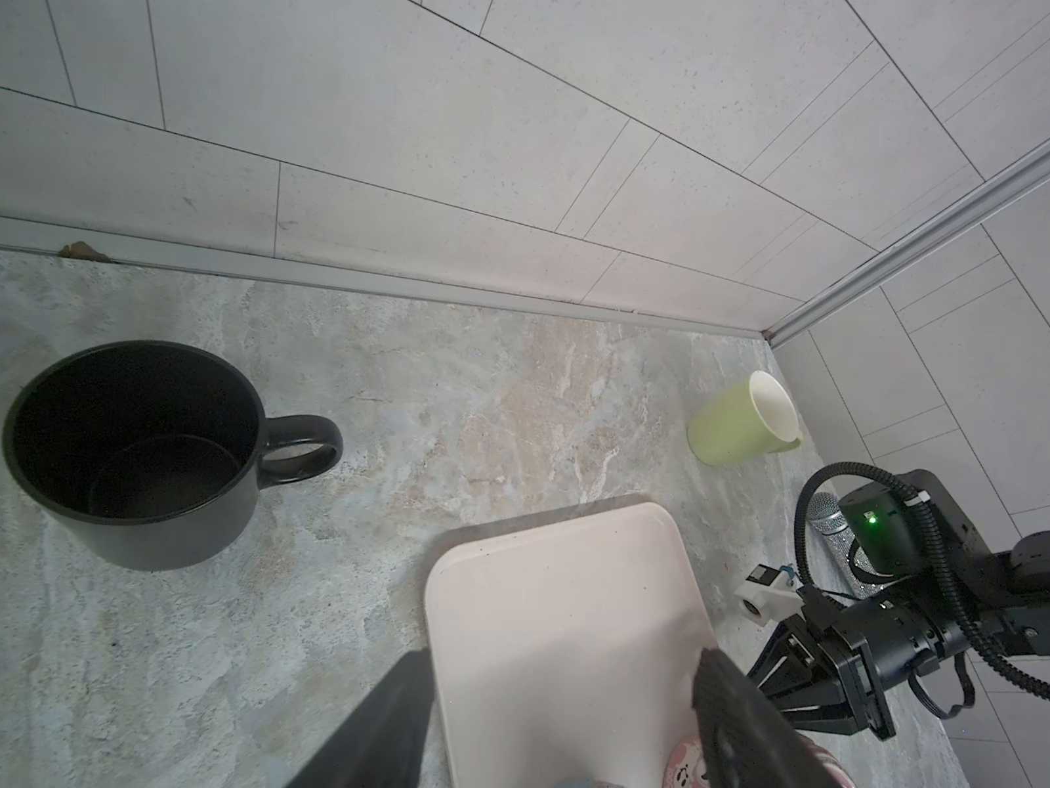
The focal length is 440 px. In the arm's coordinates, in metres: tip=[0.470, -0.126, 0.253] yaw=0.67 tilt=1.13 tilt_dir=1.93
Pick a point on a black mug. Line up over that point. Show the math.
Black mug: at (141, 433)
Spot straight below the gripper: (353, 696)
Gap right in the image: about -0.144 m
Gap up in the image: about 0.116 m
Image right, in the arm's axes = (cos(yaw), sin(yaw)) = (cos(0.67), sin(0.67)) = (0.784, 0.621)
Image up, in the arm's axes = (-sin(yaw), cos(yaw)) = (-0.621, 0.784)
Move = gap right * image right + gap up * image up = -0.144 * (0.784, 0.621) + 0.116 * (-0.621, 0.784) = (-0.185, 0.002) m
Target = tip + move = (0.470, -0.126) + (-0.185, 0.002) = (0.285, -0.124) m
Distance to move = sqrt((-0.185)^2 + 0.002^2) = 0.185 m
Already lined up (within 0.02 m)? 0.185 >= 0.02, so no
